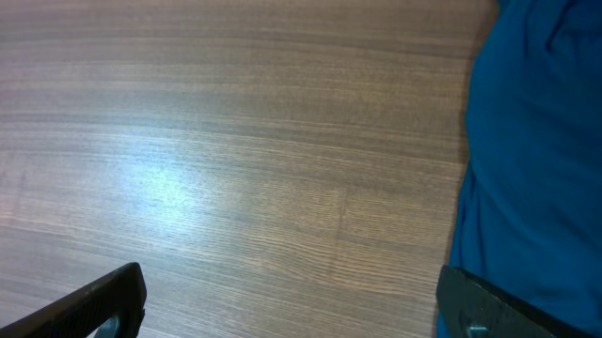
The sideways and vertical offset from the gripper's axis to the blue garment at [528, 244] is 19.9 centimetres right and 9.8 centimetres down.
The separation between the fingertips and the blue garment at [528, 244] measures 26.3 centimetres.
